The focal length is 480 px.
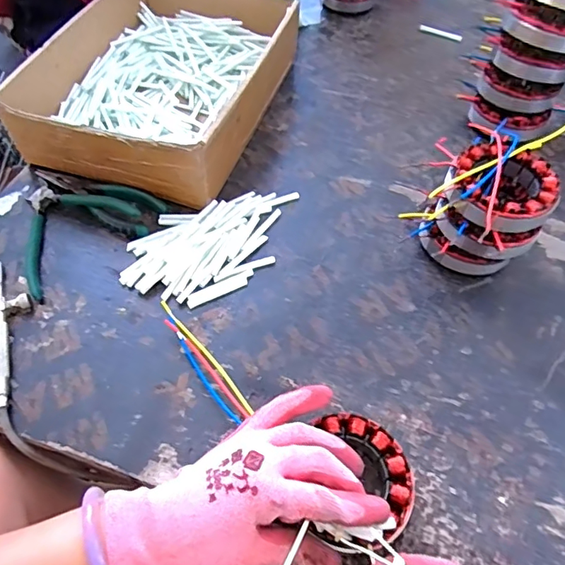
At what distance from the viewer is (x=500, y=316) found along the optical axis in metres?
0.45

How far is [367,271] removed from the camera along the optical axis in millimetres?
468

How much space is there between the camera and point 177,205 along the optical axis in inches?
19.72

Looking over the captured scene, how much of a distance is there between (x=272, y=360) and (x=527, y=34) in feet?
1.40

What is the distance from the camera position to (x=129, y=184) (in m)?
0.50

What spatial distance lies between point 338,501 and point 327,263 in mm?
225

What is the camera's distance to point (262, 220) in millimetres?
496

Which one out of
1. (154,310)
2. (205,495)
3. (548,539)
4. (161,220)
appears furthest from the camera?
(161,220)

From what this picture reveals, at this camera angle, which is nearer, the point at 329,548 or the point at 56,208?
the point at 329,548

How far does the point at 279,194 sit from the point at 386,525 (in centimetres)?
32.6

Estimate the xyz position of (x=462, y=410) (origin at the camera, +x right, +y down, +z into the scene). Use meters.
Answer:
(0.142, 0.101, 0.400)

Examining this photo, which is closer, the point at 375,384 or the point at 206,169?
the point at 375,384

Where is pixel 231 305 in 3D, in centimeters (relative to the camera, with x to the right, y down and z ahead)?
(-4.7, 2.1, 44.3)

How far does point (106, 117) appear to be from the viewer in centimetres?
55.0

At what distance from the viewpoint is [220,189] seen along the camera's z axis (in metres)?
0.52

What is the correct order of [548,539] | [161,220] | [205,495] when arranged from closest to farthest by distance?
[205,495]
[548,539]
[161,220]

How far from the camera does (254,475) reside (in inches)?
11.65

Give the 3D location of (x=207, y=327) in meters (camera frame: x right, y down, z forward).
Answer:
(-0.068, 0.040, 0.431)

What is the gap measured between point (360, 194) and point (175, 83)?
285 millimetres

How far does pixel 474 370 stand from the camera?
0.42 meters

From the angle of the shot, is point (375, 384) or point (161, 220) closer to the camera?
point (375, 384)

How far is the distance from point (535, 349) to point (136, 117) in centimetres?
48.3

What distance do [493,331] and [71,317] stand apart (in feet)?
1.24
